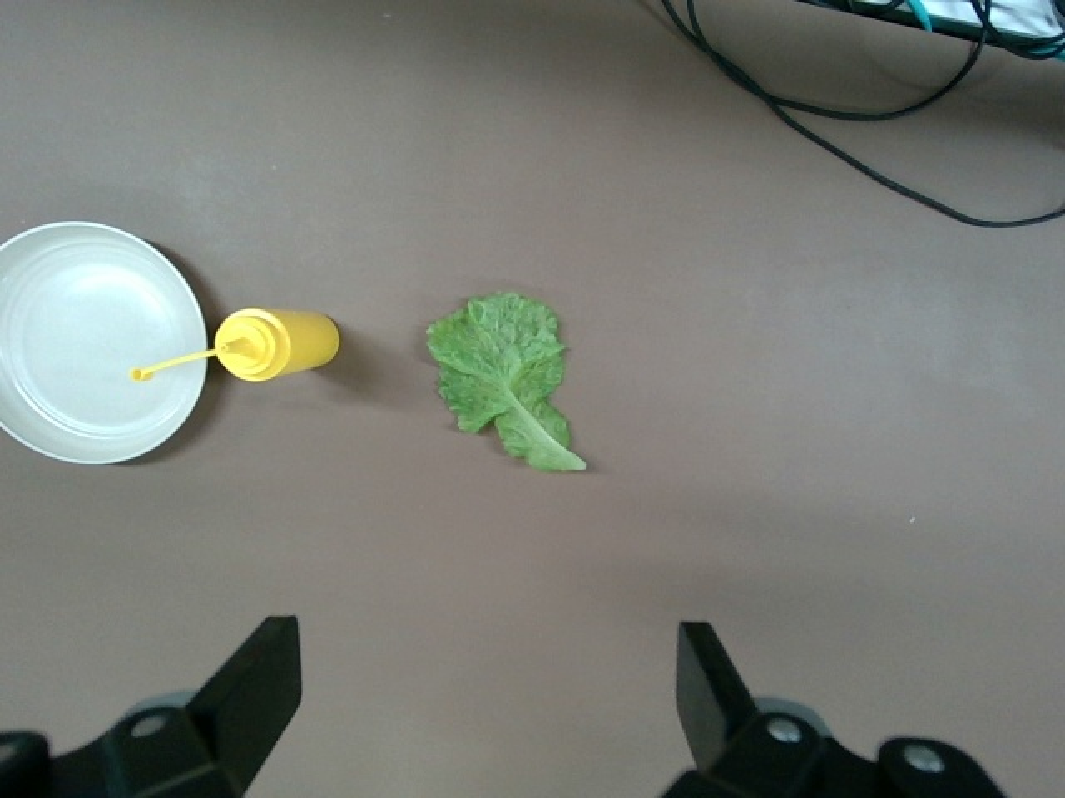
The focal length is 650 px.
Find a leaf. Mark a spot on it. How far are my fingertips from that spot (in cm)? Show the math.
Where the fingertips would meet: pixel (494, 635), depth ~ 16.4 cm
Leaf: pixel (496, 349), depth ~ 54.5 cm
Forward = object depth - fingertip depth = 54.5 - 16.4 = 38.1 cm
Right of the fingertips ~ -2.3 cm
Down from the fingertips ~ -10.3 cm
Total distance = sqrt(forward**2 + right**2 + down**2) = sqrt(38.1**2 + (-2.3)**2 + (-10.3)**2) = 39.5 cm
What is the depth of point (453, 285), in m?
0.56
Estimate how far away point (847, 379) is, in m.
0.58
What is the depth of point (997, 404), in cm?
58.5
